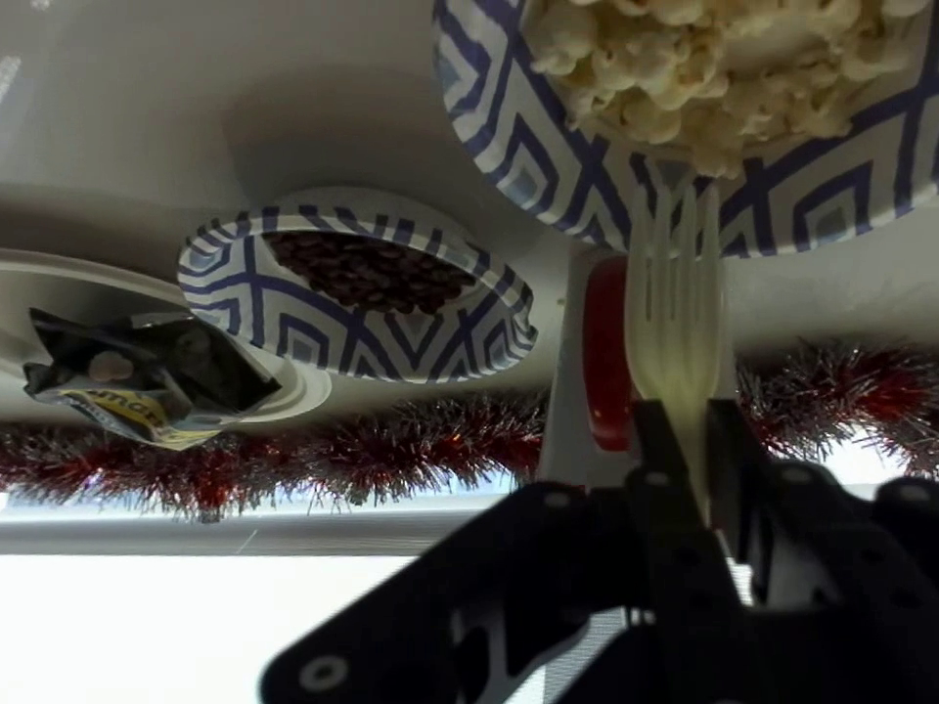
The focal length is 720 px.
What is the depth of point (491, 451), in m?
0.49
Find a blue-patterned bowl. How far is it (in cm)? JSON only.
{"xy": [462, 343], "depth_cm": 35.6}
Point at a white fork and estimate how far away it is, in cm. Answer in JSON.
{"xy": [675, 309], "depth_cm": 17.9}
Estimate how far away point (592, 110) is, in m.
0.22
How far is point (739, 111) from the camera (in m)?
0.22
